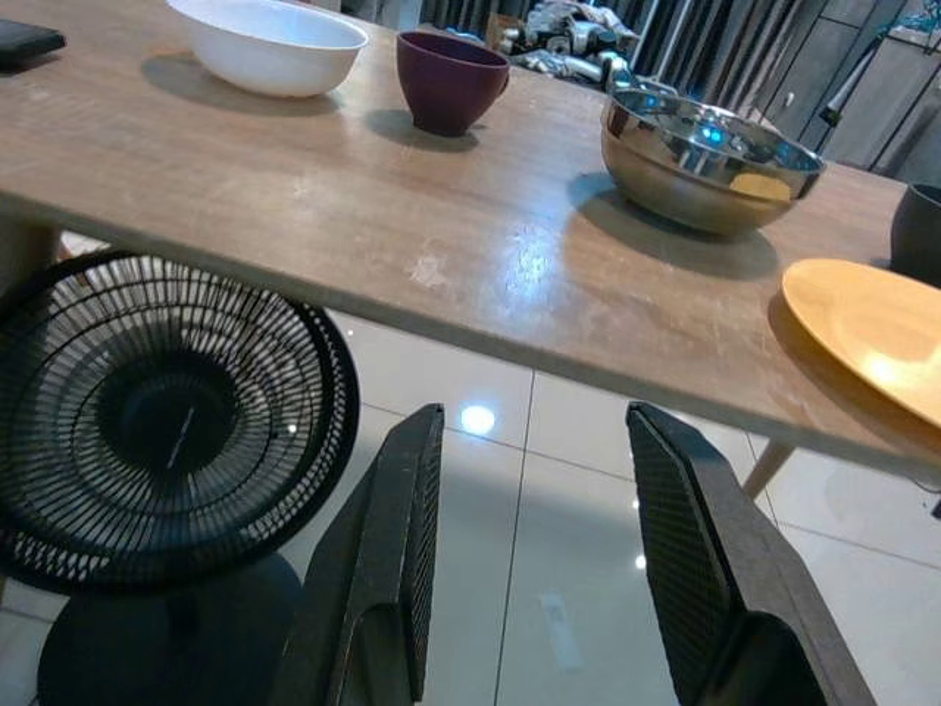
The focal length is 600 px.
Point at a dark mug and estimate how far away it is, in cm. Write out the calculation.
Pixel: (452, 80)
Opposite edges: (400, 84), (506, 84)
Span in pixels = 506 - 400 = 106 px
Actual span ≈ 8.2 cm
Depth = focal length × actual span / span in pixels = 600 × 8.2 / 106 = 46.4 cm
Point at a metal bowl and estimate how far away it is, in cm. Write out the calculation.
Pixel: (703, 168)
Opposite edges: (603, 130), (796, 201)
Span in pixels = √((796 - 603)² + (201 - 130)²) = 206 px
Actual span ≈ 14.1 cm
Depth = focal length × actual span / span in pixels = 600 × 14.1 / 206 = 41.1 cm
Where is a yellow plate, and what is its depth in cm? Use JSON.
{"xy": [874, 316], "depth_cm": 35.4}
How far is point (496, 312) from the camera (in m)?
0.299
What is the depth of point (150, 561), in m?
0.494
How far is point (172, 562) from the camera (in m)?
0.501
